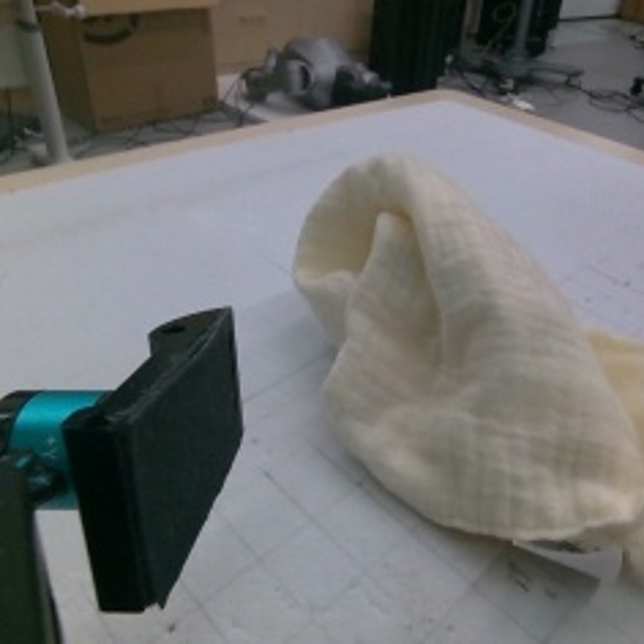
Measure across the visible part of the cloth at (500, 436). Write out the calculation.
Actual span ≈ 7.7 cm
Opposite edges: (434, 522), (585, 329)
Apparent span = √((585 - 434)² + (522 - 329)²) = 245 px
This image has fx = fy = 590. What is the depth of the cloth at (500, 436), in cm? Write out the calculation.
Distance from the camera = focal length × actual span / apparent span = 590 × 7.7 / 245 = 18.5 cm
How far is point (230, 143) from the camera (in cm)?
44.5
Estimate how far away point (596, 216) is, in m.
0.403
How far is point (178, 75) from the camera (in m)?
2.231
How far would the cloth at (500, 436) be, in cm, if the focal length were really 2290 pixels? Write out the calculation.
Distance from the camera = focal length × actual span / apparent span = 2290 × 7.7 / 245 = 72.0 cm
